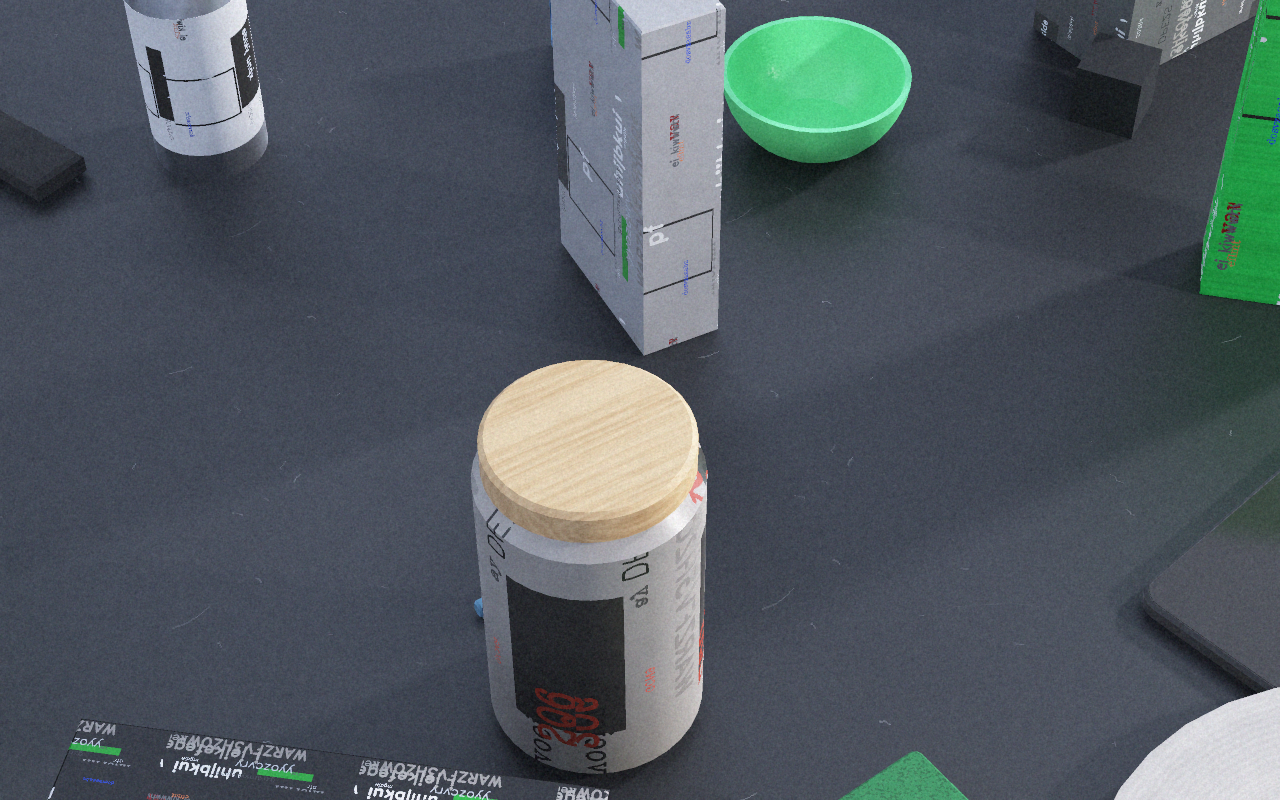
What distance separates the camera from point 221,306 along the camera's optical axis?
0.99 meters

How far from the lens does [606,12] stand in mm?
868

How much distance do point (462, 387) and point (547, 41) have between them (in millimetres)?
254

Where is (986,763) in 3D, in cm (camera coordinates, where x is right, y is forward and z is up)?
(13.0, 81.5, -13.6)

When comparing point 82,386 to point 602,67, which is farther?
point 82,386

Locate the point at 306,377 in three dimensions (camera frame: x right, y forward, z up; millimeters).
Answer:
(-147, 960, 10)

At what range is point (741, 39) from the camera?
1.07 m

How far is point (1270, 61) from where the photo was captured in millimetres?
897

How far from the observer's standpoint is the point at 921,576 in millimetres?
878

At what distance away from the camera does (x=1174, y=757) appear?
79.9 centimetres

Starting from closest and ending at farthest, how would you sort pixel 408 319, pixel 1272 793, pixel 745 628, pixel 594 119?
pixel 1272 793 → pixel 745 628 → pixel 594 119 → pixel 408 319

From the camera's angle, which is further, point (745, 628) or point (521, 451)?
point (745, 628)

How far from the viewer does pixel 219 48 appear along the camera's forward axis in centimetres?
100.7

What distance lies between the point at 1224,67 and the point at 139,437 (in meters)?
0.57

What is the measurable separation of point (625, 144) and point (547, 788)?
29.7 centimetres

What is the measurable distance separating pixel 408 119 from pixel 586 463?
0.41 metres

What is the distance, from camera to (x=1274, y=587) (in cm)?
86.2

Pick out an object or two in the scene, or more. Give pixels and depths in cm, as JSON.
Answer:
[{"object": "cube", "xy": [1114, 85], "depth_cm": 105.5}, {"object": "box", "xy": [643, 158], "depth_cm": 88.7}]
